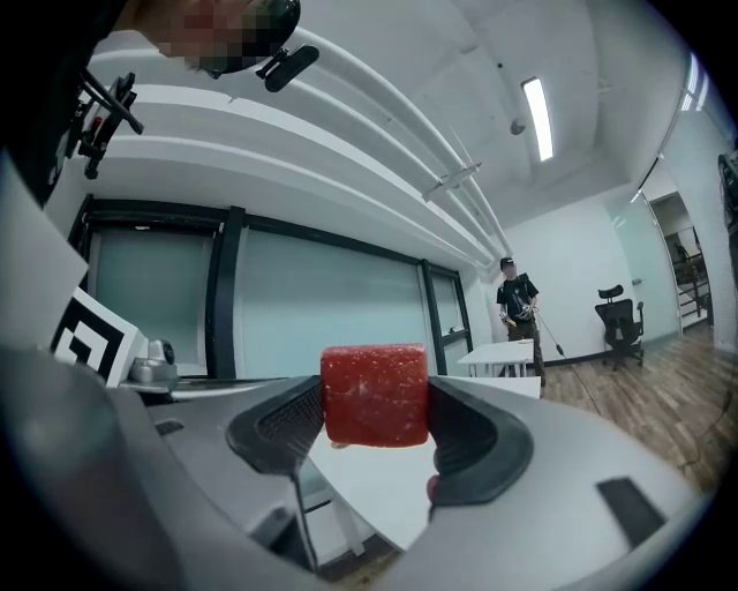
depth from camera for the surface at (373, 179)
Roughly 972 mm
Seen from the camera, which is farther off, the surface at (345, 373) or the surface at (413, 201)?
The surface at (413, 201)
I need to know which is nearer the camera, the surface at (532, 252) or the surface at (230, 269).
The surface at (230, 269)
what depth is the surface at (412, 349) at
Roughly 89 mm
